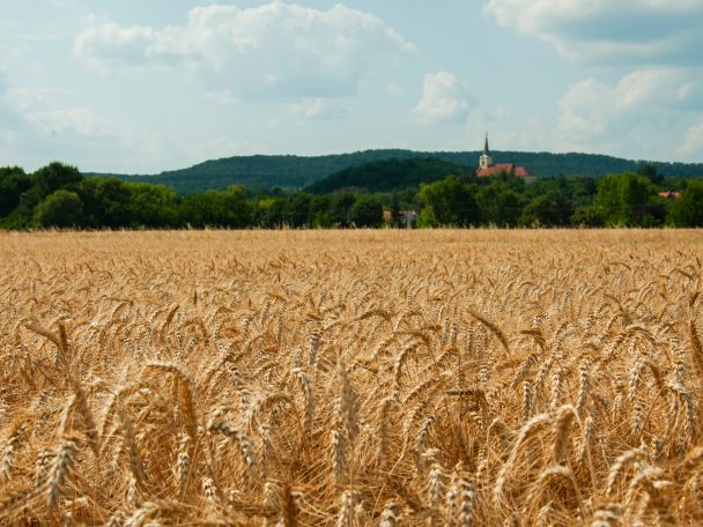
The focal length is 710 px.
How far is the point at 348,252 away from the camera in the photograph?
15094 millimetres

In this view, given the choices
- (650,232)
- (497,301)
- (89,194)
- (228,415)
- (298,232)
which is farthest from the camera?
(89,194)

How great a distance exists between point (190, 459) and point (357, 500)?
0.54m

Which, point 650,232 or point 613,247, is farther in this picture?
point 650,232

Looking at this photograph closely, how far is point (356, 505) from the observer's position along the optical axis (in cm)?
212

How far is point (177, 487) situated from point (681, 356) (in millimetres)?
2275

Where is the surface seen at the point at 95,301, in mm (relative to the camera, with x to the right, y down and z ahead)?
(-2409, 354, 6629)

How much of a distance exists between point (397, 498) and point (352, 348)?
185 centimetres

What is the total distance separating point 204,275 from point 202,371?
21.5 feet

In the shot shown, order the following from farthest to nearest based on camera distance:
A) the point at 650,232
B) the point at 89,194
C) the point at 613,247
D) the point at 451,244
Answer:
the point at 89,194 → the point at 650,232 → the point at 451,244 → the point at 613,247

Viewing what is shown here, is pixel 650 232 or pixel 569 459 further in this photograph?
pixel 650 232

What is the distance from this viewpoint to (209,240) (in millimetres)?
24921

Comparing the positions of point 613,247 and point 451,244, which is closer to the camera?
point 613,247

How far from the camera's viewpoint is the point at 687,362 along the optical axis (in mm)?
3300

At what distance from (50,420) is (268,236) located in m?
23.8

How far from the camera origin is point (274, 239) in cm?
2456

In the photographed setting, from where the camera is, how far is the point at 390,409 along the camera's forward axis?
2723 mm

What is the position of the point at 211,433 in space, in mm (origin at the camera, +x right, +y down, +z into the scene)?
(-479, 581, 2408)

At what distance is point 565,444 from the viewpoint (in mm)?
2187

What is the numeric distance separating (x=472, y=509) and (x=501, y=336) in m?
1.52

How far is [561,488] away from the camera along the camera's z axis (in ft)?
8.73

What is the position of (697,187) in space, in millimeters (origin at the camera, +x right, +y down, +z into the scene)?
(33513, -7329, 69010)

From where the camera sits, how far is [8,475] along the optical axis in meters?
2.12
